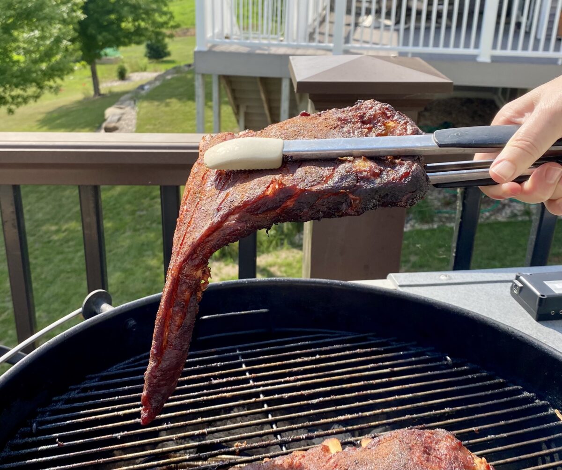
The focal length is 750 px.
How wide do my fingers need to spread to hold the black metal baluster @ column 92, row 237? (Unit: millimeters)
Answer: 23 millimetres
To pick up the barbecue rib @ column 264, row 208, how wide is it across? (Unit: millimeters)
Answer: 106 millimetres
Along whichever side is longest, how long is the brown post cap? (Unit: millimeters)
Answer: 183 millimetres
